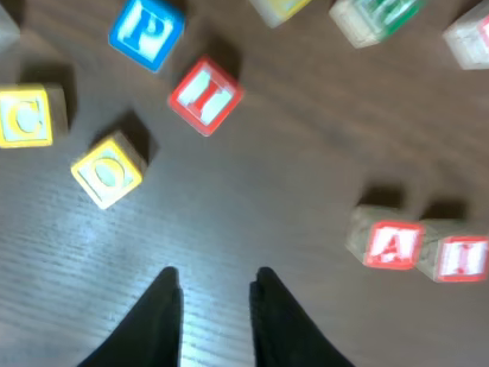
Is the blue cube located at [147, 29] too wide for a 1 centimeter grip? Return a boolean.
True

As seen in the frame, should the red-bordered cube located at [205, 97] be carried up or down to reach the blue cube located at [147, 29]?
Up

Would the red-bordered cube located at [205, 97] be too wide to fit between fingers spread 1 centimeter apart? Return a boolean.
True

